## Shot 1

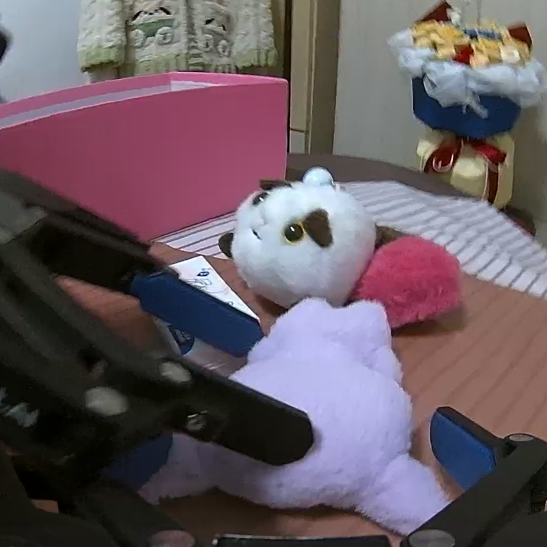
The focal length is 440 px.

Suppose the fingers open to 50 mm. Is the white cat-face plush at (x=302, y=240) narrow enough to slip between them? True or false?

false

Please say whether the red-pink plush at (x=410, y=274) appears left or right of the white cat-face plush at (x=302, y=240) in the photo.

right

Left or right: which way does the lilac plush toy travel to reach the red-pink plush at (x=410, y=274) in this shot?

right

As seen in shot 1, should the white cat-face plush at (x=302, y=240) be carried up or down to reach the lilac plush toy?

down

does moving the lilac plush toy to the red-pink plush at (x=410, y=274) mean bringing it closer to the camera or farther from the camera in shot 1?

farther

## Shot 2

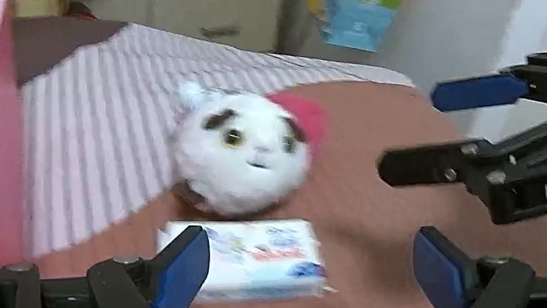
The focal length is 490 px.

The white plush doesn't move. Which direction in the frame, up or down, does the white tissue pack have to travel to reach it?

up

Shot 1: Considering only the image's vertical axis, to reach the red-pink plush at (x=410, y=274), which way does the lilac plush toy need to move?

up

